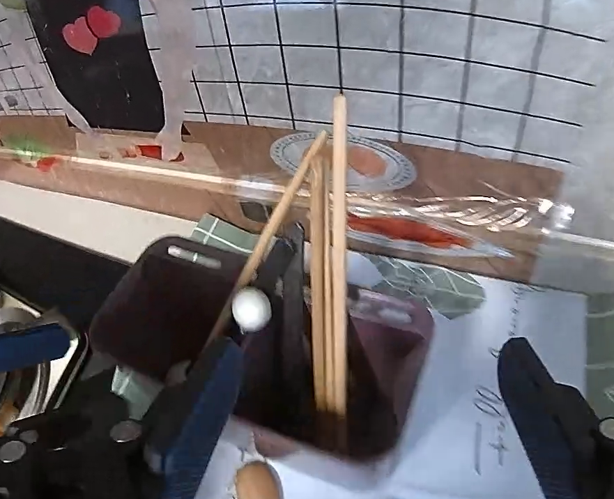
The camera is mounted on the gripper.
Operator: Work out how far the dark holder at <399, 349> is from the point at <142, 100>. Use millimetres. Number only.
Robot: 299
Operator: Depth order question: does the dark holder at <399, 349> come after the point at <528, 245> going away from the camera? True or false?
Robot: False.
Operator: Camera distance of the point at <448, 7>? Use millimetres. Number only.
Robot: 201
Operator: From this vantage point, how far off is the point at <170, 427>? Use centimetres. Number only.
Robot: 8.2
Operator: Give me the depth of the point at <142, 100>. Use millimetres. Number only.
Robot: 348
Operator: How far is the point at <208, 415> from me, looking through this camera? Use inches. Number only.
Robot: 3.7
